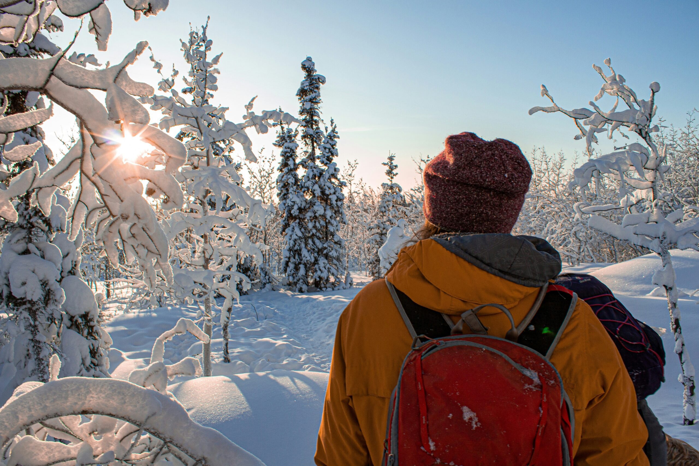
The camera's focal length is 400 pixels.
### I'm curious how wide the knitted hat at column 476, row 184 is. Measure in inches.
It measures about 9.1 inches.

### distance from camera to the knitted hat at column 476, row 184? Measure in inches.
Somewhere near 33.4 inches.

